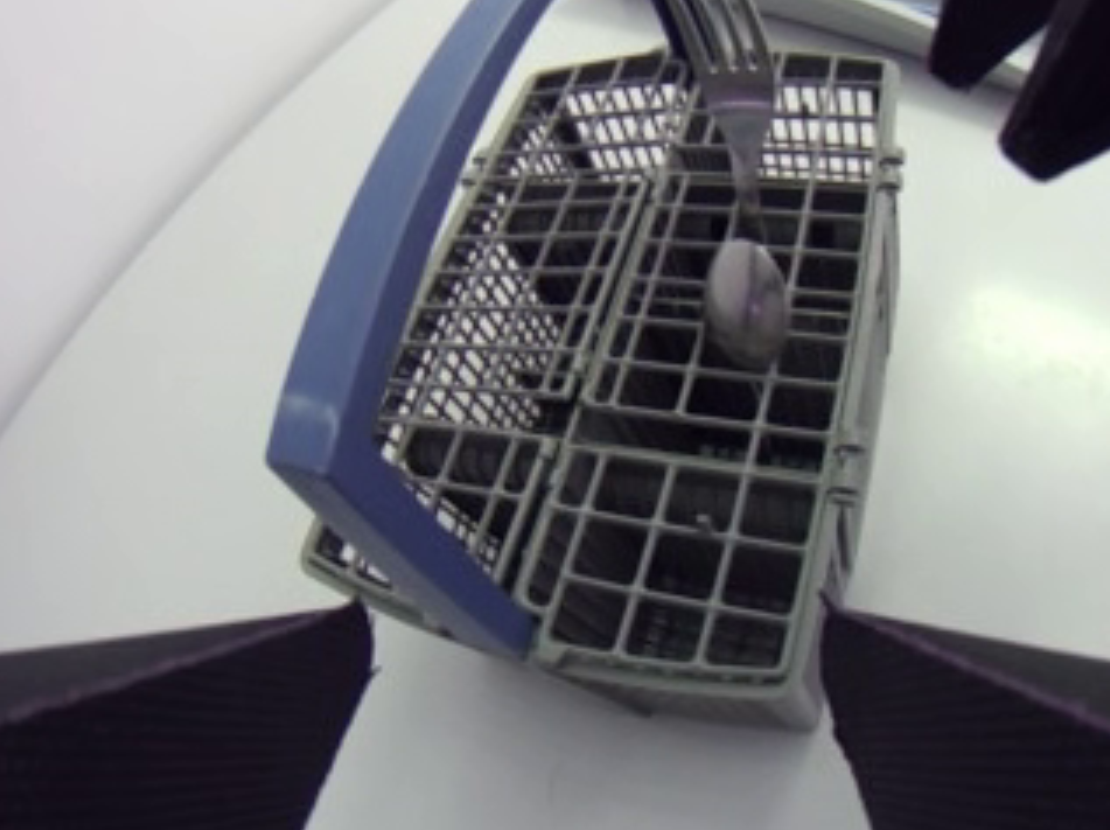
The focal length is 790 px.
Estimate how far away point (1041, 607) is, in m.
0.262
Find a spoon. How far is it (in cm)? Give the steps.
Location: (747, 302)
Opposite edges: (747, 239), (747, 369)
Span in the image = 369 - 239 = 130 px
Physical span ≈ 3.5 cm
Distance = focal length · physical span / span in the image = 790 · 3.5 / 130 = 21.3 cm
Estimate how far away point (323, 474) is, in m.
0.125
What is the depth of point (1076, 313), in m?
0.311
